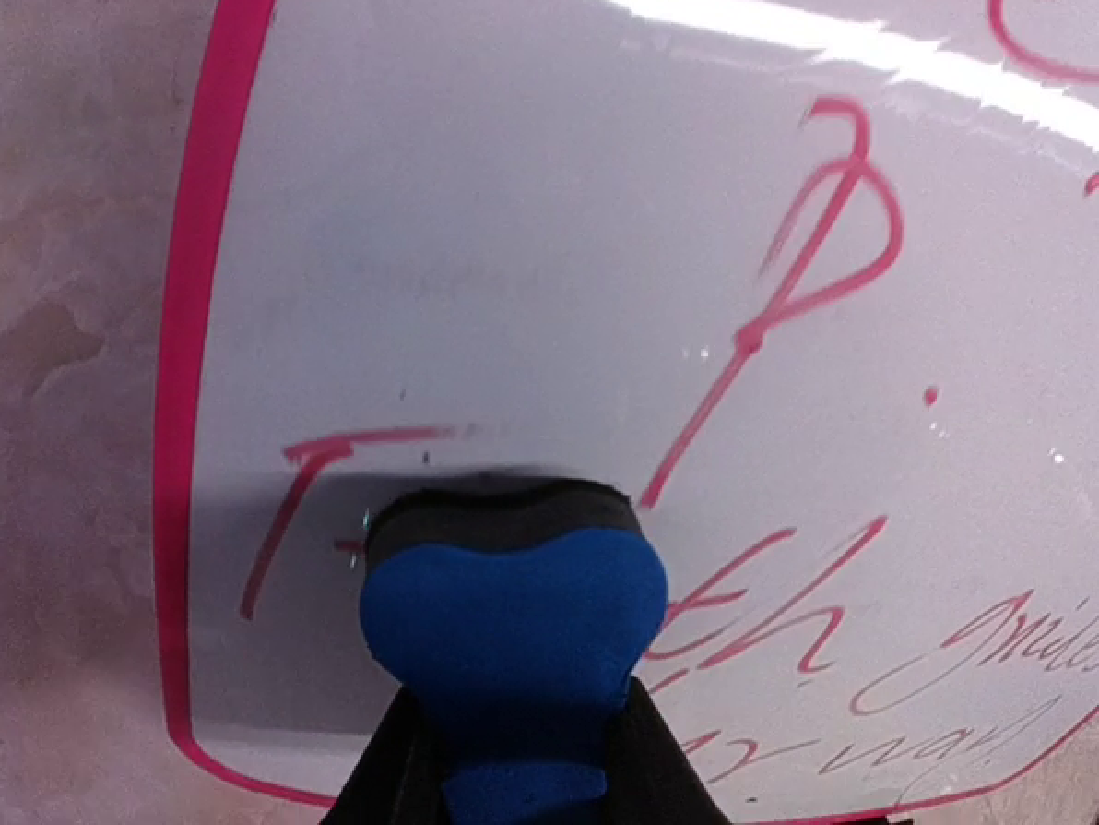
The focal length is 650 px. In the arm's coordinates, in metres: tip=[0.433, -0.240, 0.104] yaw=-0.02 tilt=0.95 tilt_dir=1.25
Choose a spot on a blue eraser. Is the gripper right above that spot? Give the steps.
Blue eraser: pixel (515, 611)
Going straight down, the gripper lands at: (518, 705)
Gap right in the picture: about -0.010 m
Gap up in the picture: about 0.013 m
Picture right, in the arm's axes = (cos(yaw), sin(yaw)) = (cos(-0.02), sin(-0.02)) = (1.000, -0.020)
Picture up, in the arm's axes = (-sin(yaw), cos(yaw)) = (0.020, 1.000)
Move = gap right * picture right + gap up * picture up = -0.010 * (1.000, -0.020) + 0.013 * (0.020, 1.000) = (-0.010, 0.013) m
New position = tip + move = (0.433, -0.240) + (-0.010, 0.013) = (0.423, -0.227) m
Distance to move = sqrt((-0.010)^2 + 0.013^2) = 0.016 m
Lined up (within 0.02 m)? 0.016 < 0.02, so yes
